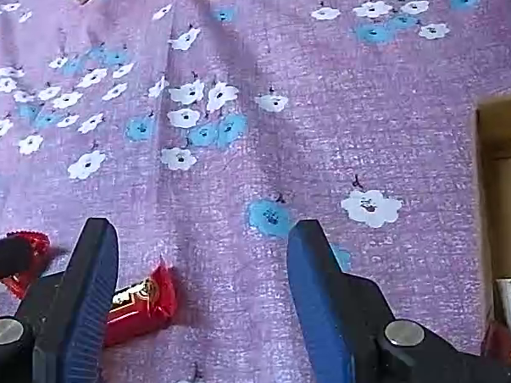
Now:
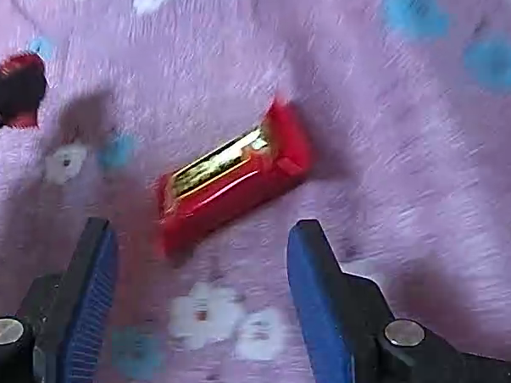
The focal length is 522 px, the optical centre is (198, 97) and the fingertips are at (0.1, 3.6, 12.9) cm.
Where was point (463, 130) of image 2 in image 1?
[285, 302]
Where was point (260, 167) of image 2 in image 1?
[142, 309]
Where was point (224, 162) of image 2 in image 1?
[117, 301]
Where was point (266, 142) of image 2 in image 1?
[148, 293]
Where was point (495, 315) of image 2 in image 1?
out of view
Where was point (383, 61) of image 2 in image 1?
[242, 247]
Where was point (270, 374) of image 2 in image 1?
out of view
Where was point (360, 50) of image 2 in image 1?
[229, 237]
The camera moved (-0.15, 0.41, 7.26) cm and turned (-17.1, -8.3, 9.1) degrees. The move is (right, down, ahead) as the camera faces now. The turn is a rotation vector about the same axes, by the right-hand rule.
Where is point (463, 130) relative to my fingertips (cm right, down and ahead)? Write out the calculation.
Match in image 1: (285, 302)
Lens distortion: too large to triangulate
Depth by eye: about 13.6 cm
Right of the camera: about 7.6 cm
Down from the camera: about 1.0 cm
Offset = (right, down, depth) - fingertips = (7.6, 1.0, 13.6) - (0.1, 3.6, 12.9) = (7.5, -2.6, 0.7) cm
Between the fingers? no
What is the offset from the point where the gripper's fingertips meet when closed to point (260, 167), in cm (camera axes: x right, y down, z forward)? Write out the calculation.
Match in image 1: (142, 309)
Lens distortion: too large to triangulate
Depth by eye: about 16.5 cm
Right of the camera = (x - centre x) * depth / focal length = (260 - 198) * 16.5 / 522 = 2.0 cm
Down from the camera = (y - centre y) * depth / focal length = (167 - 97) * 16.5 / 522 = 2.2 cm
Offset = (right, down, depth) - fingertips = (2.0, 2.2, 16.5) - (0.1, 3.6, 12.9) = (1.9, -1.4, 3.6) cm
Between the fingers? no
